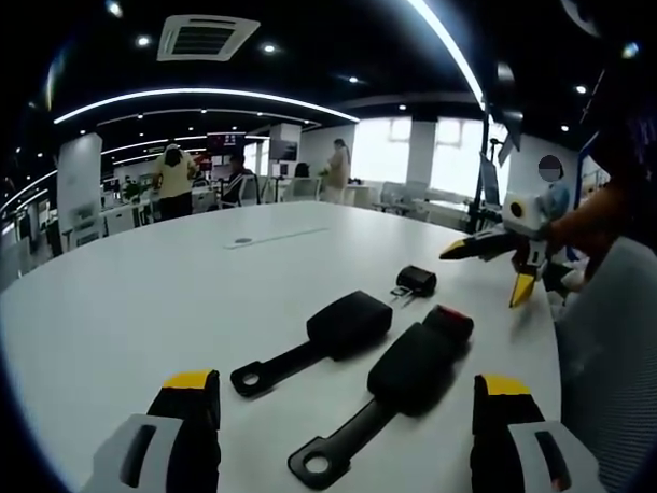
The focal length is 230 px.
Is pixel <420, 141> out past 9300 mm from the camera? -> no
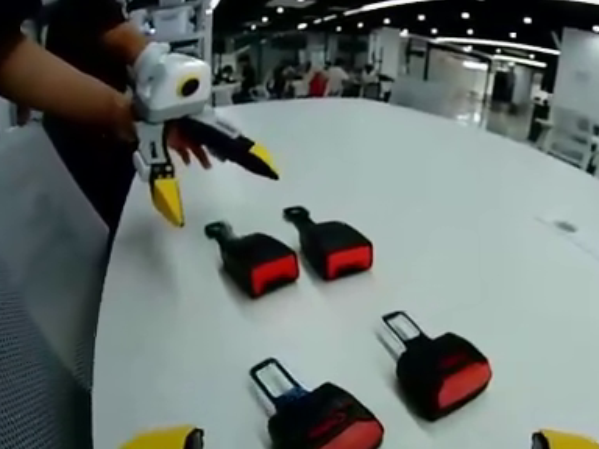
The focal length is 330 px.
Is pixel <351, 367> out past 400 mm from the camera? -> no
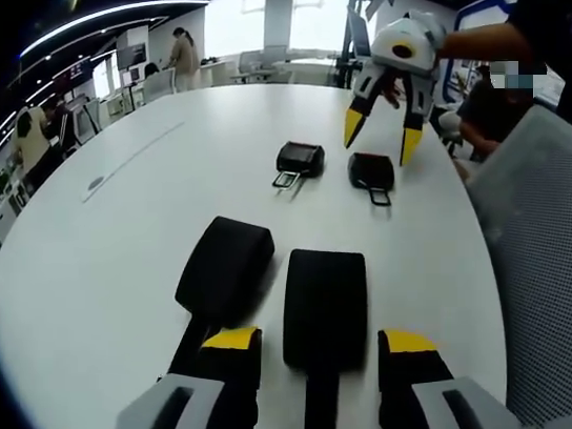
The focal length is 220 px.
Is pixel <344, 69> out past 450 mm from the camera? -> yes
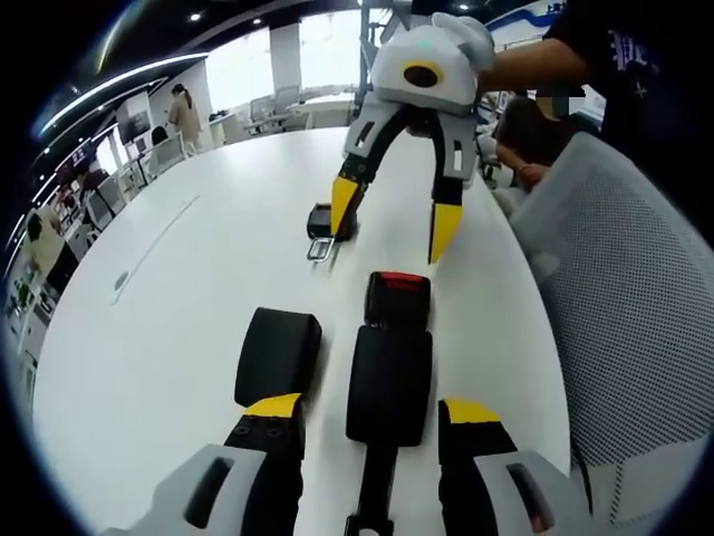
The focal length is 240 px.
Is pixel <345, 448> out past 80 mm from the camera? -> yes
